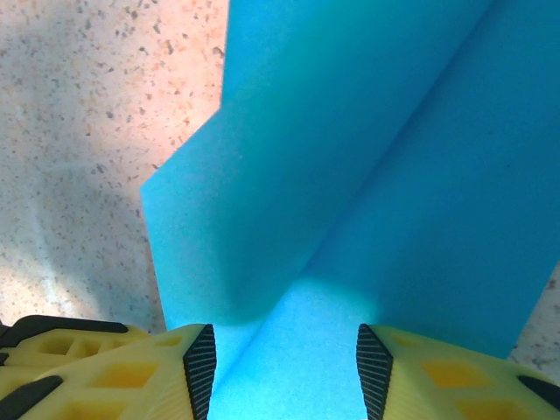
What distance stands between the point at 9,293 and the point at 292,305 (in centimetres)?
26.1

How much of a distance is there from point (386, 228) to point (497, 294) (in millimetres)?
29

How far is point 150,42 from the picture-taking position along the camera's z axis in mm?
119

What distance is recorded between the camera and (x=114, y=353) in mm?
71

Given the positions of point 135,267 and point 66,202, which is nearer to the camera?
point 135,267

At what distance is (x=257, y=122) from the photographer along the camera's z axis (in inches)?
3.78

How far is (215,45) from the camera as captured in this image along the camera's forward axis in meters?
0.105

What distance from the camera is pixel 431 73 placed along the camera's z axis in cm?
7.6

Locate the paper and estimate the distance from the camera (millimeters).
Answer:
[367,174], 88 millimeters

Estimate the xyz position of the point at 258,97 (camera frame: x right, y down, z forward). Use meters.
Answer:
(-0.006, -0.032, 0.096)

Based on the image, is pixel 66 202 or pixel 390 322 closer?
pixel 390 322

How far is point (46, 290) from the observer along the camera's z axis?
0.716 ft

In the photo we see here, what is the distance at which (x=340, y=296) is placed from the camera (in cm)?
9.7

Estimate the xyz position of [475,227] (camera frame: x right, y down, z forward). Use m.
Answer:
(0.043, 0.003, 0.076)

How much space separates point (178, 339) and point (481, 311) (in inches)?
2.79

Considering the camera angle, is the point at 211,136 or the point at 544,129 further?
the point at 211,136

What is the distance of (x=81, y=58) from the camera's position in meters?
0.142

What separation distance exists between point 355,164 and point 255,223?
0.113ft
